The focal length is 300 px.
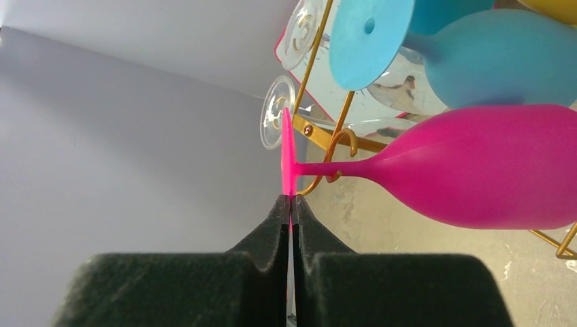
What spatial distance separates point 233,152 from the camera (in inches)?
39.07

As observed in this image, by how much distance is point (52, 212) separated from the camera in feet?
2.53

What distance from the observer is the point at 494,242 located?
1.339ft

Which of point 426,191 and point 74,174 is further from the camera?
point 74,174

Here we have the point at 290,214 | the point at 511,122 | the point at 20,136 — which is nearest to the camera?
the point at 290,214

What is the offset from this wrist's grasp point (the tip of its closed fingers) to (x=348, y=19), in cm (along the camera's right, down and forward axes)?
(3.8, -11.4, 4.6)

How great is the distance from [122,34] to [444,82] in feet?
2.79

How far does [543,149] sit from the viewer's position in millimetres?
130

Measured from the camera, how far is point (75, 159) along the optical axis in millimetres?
811

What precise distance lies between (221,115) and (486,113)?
93.1 centimetres

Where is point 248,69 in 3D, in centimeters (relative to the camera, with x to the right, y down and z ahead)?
(-13.8, -29.6, 88.2)

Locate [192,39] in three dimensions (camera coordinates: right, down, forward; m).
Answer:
(-0.264, -0.335, 0.767)

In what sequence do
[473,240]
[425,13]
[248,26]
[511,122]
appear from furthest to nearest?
[248,26] → [473,240] → [425,13] → [511,122]

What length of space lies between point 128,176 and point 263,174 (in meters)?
0.41

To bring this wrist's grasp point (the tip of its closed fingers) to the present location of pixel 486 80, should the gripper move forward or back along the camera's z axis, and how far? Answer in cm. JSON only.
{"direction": "forward", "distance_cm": 4.0}

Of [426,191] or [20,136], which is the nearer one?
[426,191]

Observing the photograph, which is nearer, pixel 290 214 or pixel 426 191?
pixel 290 214

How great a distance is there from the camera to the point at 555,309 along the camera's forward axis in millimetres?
334

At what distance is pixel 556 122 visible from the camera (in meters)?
0.13

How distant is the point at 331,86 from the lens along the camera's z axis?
0.66m

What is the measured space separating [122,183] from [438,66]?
0.89 m

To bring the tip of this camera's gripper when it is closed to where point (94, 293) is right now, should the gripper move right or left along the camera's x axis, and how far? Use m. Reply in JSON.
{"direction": "left", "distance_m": 0.020}

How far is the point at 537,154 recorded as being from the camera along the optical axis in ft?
0.43

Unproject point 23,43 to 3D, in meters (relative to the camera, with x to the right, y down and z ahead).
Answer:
(-0.745, -0.344, 0.805)

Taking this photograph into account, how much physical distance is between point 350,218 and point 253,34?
510 mm

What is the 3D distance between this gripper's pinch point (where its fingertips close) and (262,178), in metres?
0.88

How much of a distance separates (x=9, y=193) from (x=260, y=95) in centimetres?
75.0
